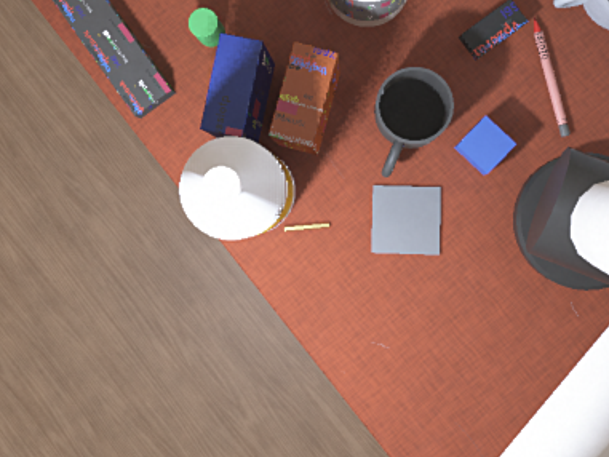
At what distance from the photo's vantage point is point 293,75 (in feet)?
3.62

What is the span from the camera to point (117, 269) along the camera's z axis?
1993 millimetres

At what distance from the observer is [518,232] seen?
1.24 meters

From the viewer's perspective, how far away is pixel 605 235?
3.040 feet

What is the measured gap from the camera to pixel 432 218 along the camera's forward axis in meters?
1.27

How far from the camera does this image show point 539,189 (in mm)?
1231

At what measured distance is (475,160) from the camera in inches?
48.32

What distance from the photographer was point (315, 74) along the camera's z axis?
110.4 cm
